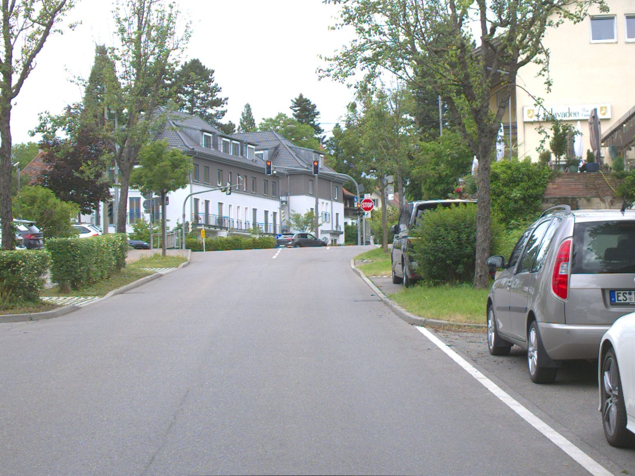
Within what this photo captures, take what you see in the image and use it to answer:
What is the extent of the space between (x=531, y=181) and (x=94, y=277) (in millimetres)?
16234

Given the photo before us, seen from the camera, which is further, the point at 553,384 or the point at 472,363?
the point at 472,363

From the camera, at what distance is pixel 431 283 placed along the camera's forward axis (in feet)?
83.0

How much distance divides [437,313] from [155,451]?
1151 cm

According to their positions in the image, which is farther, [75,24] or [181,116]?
[181,116]

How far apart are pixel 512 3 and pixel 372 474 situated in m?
14.4

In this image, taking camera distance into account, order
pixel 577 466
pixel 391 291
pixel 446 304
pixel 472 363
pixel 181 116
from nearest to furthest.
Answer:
pixel 577 466
pixel 472 363
pixel 446 304
pixel 391 291
pixel 181 116

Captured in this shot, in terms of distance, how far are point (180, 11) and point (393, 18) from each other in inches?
681

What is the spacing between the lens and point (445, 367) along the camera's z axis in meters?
14.3

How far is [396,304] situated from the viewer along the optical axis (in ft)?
81.1

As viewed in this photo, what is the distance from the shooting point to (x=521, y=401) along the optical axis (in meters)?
11.6

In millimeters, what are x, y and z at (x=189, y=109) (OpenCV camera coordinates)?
(-3471, -3484, 36945)

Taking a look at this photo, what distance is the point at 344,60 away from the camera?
80.8 feet

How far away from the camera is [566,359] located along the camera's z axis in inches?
478

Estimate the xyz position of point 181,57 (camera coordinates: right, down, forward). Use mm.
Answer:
(-3769, -4993, 37738)

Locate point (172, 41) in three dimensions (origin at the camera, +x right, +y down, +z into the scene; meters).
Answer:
(-4.03, -5.42, 37.62)

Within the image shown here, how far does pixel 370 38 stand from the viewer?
22996 mm

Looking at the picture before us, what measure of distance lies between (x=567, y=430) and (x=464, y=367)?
4.19 meters

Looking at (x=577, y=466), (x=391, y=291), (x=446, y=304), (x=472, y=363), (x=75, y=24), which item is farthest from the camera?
(x=391, y=291)

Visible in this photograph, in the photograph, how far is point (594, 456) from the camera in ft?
29.3

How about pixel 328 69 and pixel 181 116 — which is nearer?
pixel 328 69

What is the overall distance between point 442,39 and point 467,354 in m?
10.6

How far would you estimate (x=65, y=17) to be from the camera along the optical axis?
22.0 metres
